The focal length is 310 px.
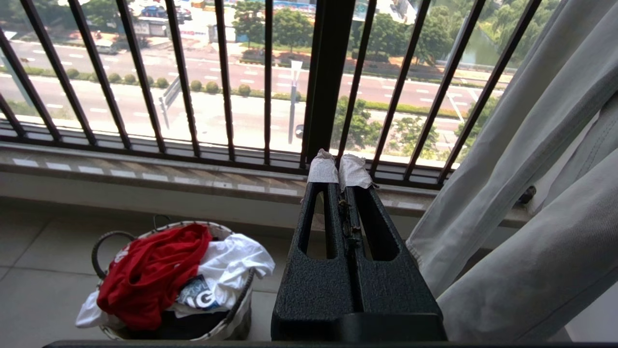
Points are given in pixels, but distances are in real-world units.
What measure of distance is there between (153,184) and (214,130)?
317 mm

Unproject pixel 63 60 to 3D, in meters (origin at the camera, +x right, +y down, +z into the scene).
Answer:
(-0.815, -0.382, 1.023)

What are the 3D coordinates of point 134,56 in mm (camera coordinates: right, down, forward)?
(-555, -377, 983)

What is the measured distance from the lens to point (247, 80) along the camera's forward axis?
101.7 centimetres

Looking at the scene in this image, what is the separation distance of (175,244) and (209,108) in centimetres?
52.8

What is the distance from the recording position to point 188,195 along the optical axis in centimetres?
121.9

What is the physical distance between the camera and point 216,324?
0.721 metres

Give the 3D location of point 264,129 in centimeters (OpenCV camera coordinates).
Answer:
(-16.7, -16.8, 114.4)

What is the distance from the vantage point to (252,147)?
121.1cm

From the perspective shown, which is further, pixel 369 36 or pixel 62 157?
pixel 62 157

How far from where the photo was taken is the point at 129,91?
1080 mm

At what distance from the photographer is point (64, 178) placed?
4.044 ft

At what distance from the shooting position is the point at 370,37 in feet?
2.969

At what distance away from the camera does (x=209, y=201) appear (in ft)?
4.029

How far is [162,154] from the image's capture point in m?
1.199

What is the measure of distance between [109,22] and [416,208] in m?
1.161

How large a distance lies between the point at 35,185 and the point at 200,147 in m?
0.742

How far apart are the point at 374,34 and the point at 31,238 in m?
1.579

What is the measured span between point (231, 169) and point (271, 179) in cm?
16.7
